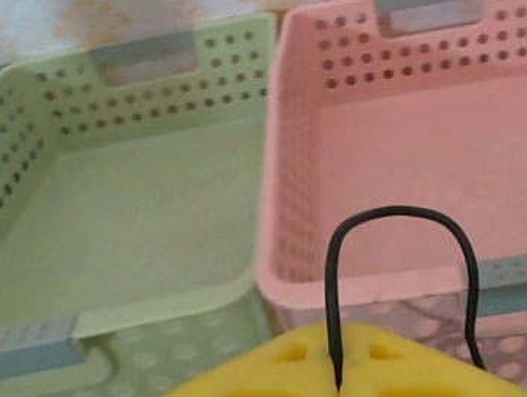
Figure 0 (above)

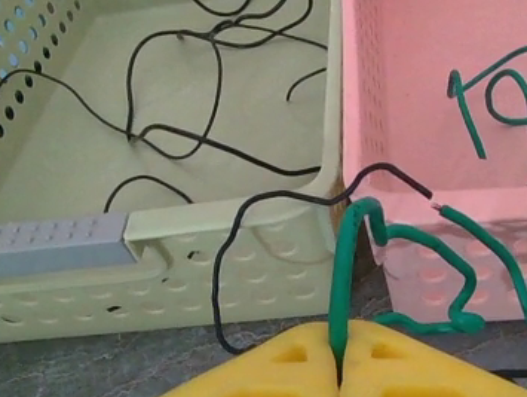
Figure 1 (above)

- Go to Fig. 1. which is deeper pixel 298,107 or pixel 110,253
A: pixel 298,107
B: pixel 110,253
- A
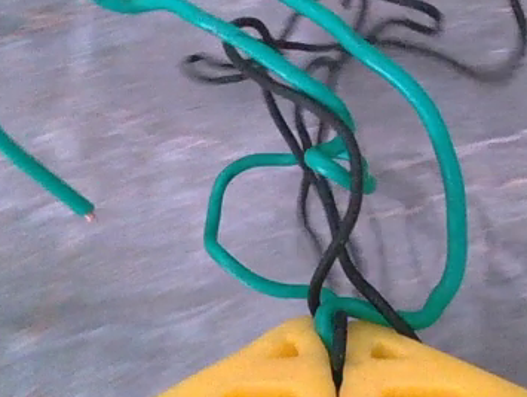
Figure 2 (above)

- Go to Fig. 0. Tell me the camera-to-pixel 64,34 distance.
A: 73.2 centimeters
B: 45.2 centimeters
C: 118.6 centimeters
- B
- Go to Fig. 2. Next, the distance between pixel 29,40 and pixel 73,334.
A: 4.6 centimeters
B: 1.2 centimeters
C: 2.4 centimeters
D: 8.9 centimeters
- D
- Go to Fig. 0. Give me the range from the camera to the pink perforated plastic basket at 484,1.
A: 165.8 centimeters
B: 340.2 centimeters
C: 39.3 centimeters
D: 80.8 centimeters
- C
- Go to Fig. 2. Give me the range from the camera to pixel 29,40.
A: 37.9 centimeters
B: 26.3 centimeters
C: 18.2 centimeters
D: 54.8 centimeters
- C
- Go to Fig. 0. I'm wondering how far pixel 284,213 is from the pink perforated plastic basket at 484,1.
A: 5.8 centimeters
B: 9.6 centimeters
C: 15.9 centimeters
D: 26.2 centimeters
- D
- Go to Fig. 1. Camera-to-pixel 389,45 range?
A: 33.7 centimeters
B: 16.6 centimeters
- A
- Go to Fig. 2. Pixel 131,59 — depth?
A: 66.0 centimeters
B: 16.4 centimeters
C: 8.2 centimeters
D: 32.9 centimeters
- B
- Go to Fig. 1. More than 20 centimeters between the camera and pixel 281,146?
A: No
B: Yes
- B
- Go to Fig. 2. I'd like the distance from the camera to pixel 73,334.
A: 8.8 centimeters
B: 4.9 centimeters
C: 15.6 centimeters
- C
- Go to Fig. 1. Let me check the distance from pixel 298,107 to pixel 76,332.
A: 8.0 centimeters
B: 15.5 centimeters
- B
